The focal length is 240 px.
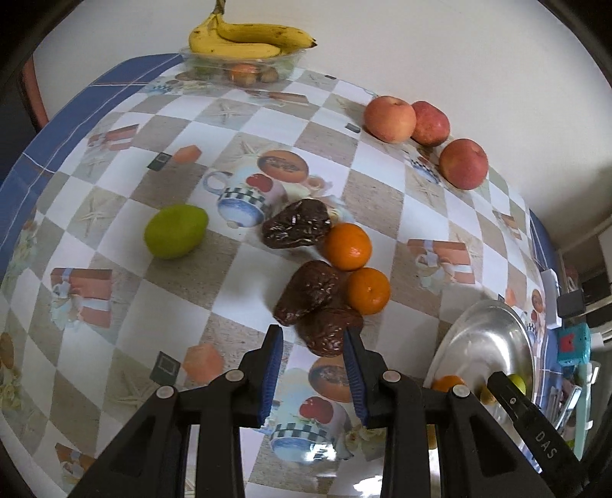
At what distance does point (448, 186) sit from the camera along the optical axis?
280 millimetres

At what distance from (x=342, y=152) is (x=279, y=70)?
0.178 meters

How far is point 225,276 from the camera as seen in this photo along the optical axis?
6.80 inches

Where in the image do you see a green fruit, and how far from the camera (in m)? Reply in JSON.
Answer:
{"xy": [176, 231], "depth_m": 0.143}

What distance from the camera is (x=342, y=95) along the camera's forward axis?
0.307 m

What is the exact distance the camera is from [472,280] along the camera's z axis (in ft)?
0.748

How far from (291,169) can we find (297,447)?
246 millimetres

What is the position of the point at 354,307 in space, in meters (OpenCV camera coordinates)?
(0.033, 0.028, 0.169)

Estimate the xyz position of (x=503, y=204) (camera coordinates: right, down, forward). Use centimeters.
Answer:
(36.9, -12.3, 32.3)

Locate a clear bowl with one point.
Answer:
(291,61)

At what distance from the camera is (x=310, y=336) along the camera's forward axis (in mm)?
149

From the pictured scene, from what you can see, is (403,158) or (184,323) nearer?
(184,323)

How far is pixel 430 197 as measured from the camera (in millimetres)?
252

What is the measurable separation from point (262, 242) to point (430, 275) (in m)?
0.167

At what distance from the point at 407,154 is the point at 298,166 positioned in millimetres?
171

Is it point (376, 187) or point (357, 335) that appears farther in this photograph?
point (376, 187)

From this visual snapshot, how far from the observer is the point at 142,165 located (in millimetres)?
185

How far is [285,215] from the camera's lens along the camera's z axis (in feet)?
0.577

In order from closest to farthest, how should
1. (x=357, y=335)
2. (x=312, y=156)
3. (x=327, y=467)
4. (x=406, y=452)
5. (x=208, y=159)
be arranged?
(x=406, y=452) < (x=357, y=335) < (x=327, y=467) < (x=208, y=159) < (x=312, y=156)

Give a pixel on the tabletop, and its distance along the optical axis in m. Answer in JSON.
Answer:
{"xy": [237, 276], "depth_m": 0.175}
